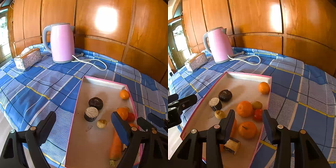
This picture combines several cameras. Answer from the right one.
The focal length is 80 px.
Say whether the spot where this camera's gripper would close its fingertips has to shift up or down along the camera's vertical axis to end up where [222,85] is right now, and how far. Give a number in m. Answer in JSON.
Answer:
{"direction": "up", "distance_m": 0.042}

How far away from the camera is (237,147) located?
0.363 ft

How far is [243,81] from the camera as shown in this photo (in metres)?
0.30

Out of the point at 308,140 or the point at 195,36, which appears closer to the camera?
the point at 308,140

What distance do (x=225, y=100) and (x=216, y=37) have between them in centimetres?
39.2

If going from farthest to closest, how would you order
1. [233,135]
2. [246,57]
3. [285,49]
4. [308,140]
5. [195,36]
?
[195,36], [246,57], [285,49], [233,135], [308,140]

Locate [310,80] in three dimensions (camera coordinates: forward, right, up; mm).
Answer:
(287, 265, 22)

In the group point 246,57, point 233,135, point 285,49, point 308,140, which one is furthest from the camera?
point 246,57

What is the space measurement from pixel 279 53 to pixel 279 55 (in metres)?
0.02

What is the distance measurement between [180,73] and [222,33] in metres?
0.58

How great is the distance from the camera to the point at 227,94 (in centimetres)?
22.7

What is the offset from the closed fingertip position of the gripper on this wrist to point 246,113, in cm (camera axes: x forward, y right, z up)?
(4.9, -0.7, -2.3)

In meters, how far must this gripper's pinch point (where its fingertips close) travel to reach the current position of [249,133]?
0.05

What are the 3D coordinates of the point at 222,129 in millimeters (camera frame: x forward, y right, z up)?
(66, -29, -46)

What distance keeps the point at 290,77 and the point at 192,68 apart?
0.62 m

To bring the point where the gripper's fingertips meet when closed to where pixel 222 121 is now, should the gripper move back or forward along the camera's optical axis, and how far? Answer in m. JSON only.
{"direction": "back", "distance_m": 0.045}

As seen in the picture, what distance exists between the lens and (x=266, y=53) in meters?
0.49

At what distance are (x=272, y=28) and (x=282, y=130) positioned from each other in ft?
1.65

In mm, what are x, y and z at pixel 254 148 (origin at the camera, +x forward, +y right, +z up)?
(128, 7, -135)

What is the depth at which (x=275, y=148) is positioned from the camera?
0.406 feet

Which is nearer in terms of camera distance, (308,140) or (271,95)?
(308,140)

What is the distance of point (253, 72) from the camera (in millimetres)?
350

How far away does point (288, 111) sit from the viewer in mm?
197

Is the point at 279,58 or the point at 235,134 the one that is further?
the point at 279,58

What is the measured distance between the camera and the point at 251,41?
0.51 m

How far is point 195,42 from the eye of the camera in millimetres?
855

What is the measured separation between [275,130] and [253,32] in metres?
0.56
